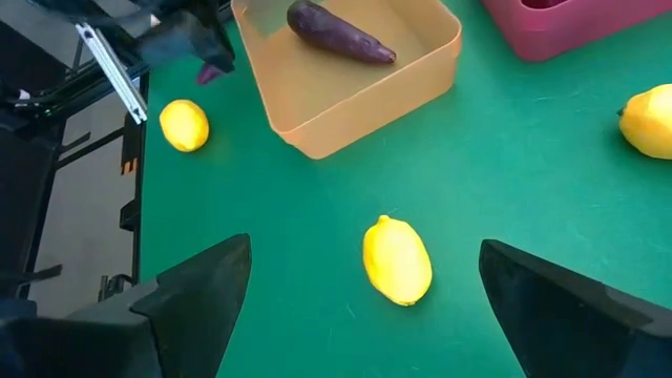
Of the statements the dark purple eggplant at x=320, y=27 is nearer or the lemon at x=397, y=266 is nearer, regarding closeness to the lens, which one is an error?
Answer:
the dark purple eggplant is nearer
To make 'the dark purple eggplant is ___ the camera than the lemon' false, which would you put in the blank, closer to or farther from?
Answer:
closer to
